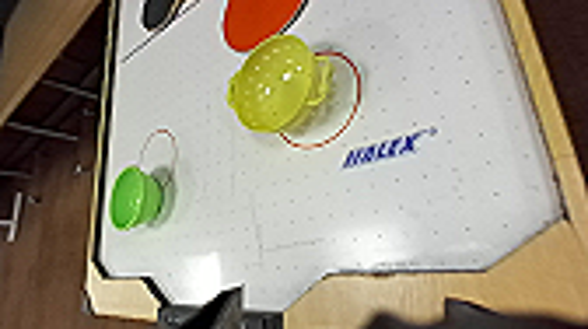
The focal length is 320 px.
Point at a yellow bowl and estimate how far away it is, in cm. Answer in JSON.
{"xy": [274, 82], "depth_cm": 41.6}
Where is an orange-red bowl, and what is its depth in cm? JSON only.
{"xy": [260, 19], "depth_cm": 47.2}
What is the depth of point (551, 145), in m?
0.23
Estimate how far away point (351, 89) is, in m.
0.36
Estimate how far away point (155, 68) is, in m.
0.67
